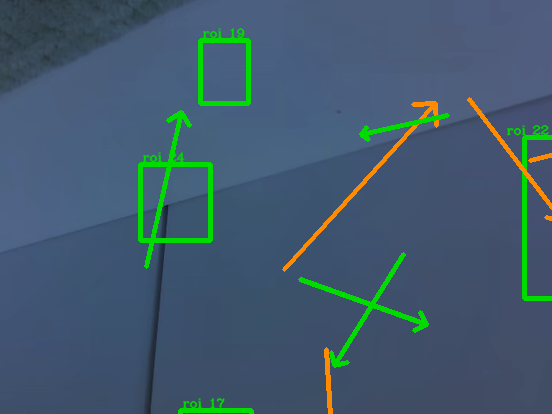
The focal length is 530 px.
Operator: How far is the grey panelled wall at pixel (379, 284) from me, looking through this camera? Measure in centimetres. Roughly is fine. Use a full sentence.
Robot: The grey panelled wall at pixel (379, 284) has a depth from the camera of 14 cm.
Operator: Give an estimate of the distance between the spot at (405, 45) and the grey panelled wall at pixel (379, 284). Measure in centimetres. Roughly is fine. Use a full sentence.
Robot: In the real scene, the spot at (405, 45) and the grey panelled wall at pixel (379, 284) are separated by 6 cm, point to point.
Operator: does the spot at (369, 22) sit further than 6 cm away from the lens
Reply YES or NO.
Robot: YES
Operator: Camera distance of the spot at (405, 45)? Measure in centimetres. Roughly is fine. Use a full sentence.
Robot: The spot at (405, 45) lies at roughly 12 cm from the camera.
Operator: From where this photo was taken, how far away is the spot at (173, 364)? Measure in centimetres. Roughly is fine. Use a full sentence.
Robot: The picture puts the spot at (173, 364) at a depth of 15 cm.
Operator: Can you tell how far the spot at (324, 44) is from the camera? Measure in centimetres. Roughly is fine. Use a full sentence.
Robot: In camera coordinates, the spot at (324, 44) has a depth of 12 cm.
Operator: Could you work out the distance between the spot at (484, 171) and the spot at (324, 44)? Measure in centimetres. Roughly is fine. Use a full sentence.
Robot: A straight line from the spot at (484, 171) to the spot at (324, 44) would be 5 cm long.
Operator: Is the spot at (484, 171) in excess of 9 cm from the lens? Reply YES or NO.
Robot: YES
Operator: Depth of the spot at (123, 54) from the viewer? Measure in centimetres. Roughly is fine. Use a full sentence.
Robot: Measured from the camera, the spot at (123, 54) is 12 cm away.
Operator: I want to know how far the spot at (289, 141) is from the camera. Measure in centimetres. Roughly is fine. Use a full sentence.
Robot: Relative to the camera, the spot at (289, 141) sits at a depth of 16 cm.
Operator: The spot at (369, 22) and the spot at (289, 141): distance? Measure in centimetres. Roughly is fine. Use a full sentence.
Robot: The 3D distance between the spot at (369, 22) and the spot at (289, 141) comes to 5 cm.
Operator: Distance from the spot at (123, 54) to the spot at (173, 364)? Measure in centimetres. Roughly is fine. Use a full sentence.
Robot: Measured in 3D, the distance from the spot at (173, 364) to the spot at (123, 54) is 9 cm.
